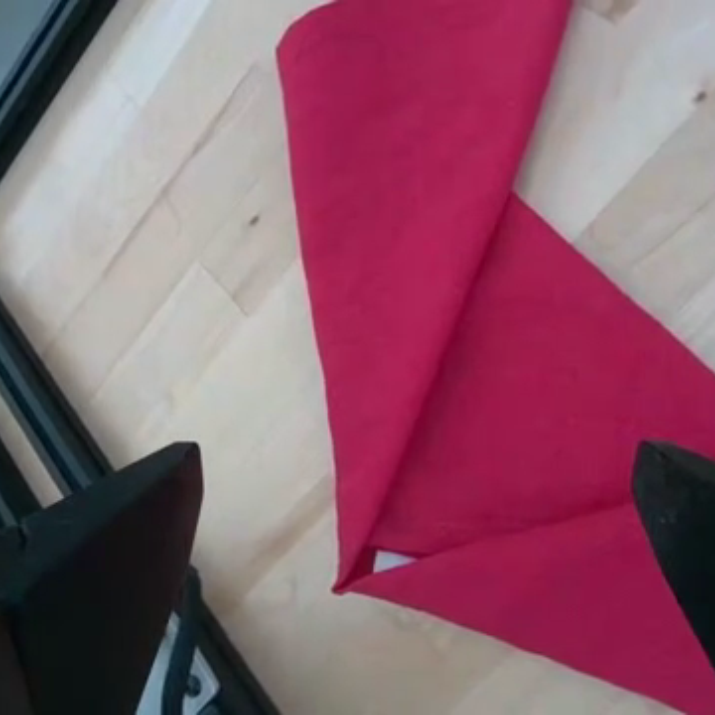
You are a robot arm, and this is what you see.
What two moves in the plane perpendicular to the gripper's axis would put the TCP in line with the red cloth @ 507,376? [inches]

1.8 in to the right and 1.4 in down

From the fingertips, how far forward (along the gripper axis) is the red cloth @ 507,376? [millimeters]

roughly 140 mm

